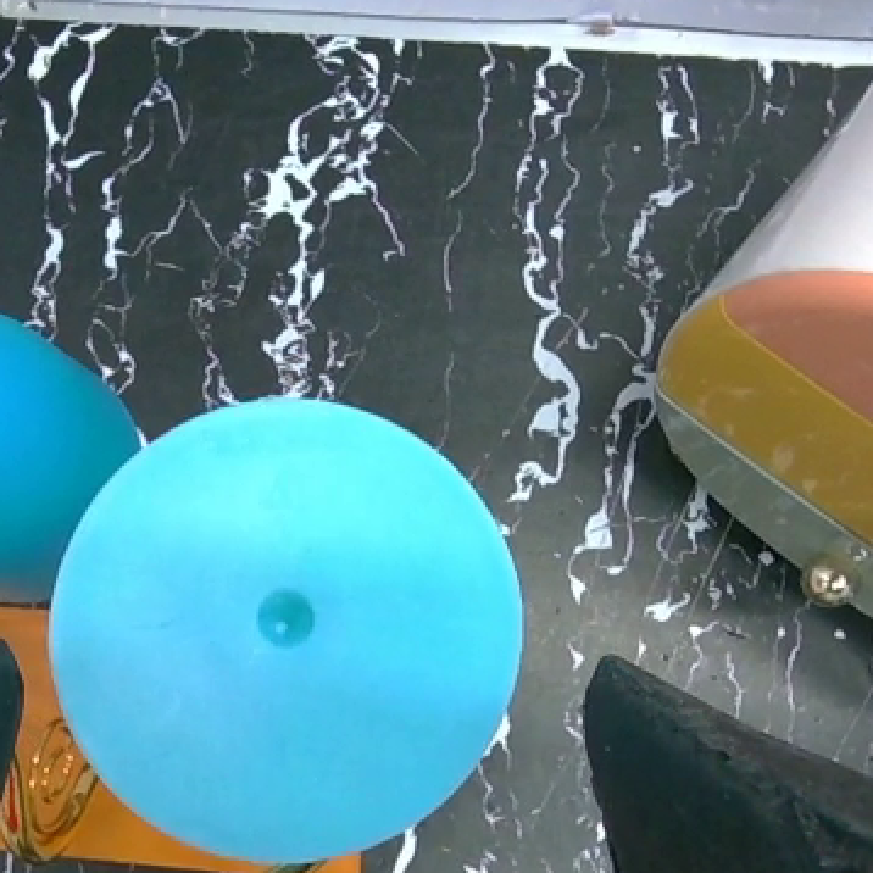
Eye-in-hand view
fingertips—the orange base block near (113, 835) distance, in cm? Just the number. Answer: 34.7
